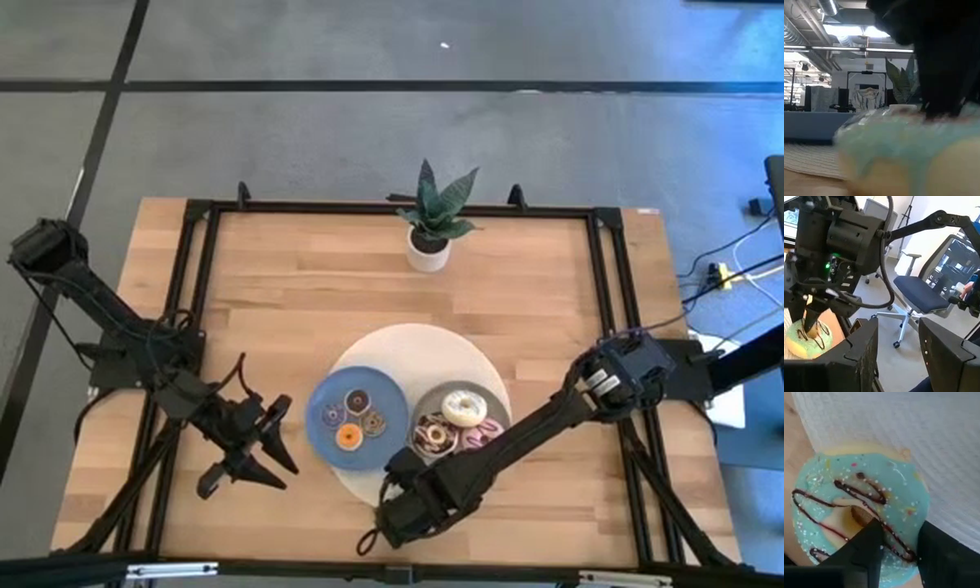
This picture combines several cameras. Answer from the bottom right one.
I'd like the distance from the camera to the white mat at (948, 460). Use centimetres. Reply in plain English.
It's roughly 10.2 cm from the lens.
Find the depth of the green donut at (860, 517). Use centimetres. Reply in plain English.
It's about 10.1 cm away.
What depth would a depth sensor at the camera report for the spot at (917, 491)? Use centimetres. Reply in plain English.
9.0 cm.
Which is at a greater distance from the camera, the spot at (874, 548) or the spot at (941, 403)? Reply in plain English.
The spot at (941, 403) is more distant.
